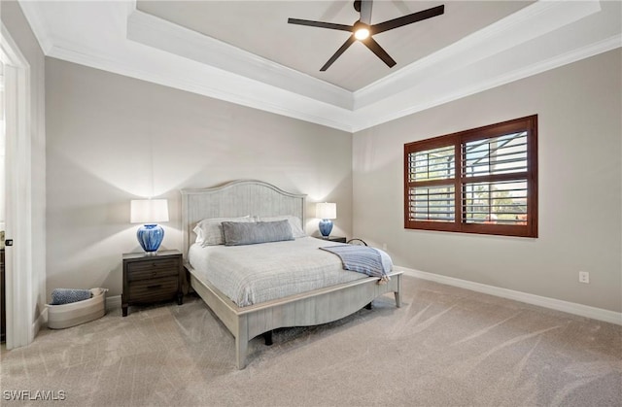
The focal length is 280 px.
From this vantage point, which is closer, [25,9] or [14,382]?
[14,382]

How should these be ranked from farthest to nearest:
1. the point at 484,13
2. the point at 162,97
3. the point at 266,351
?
the point at 162,97
the point at 484,13
the point at 266,351

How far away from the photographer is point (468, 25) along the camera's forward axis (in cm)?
301

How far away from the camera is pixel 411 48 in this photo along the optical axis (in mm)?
3457

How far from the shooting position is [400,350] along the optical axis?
2209mm

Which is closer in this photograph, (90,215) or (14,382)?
(14,382)

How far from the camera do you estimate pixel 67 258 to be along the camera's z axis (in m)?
2.98

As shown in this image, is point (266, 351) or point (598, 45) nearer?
point (266, 351)

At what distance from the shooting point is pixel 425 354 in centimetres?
215

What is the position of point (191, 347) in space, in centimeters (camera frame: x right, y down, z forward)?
(-96, 116, 224)

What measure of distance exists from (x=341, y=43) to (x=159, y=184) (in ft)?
9.37

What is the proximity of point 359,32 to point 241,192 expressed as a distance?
2.59 metres

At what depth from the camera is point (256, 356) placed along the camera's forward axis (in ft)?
6.98

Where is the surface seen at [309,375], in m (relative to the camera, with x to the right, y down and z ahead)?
(-0.01, 1.16, 1.89)

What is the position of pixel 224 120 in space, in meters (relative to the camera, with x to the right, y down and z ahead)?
(-1.26, -1.21, 4.07)

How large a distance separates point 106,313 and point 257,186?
2.38 m

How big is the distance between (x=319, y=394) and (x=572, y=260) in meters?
3.10

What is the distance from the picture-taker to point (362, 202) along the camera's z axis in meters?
5.39

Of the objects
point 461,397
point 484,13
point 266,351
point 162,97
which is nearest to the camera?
point 461,397

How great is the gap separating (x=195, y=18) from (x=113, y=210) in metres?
2.31

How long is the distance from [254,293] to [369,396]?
1003mm

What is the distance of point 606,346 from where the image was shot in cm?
227

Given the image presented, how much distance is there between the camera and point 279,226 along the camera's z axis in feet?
12.3
